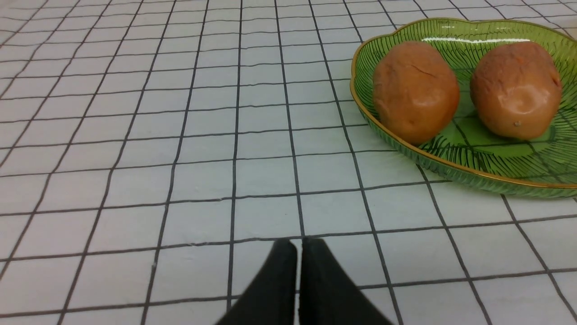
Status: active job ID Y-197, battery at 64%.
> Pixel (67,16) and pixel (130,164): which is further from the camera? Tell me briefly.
Pixel (67,16) is the farther one.
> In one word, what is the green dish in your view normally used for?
Serving
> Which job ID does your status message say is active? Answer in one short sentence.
The active job ID is Y-197.
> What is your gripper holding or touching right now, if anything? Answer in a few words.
Nothing that can be seen.
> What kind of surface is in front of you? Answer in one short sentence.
It is a white surface marked with a grid of dark lines.
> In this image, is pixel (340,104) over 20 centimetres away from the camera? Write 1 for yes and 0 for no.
1
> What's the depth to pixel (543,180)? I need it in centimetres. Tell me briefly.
Estimated at 31.5 centimetres.
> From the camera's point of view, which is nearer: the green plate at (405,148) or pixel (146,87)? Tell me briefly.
The nearer one is the green plate at (405,148).
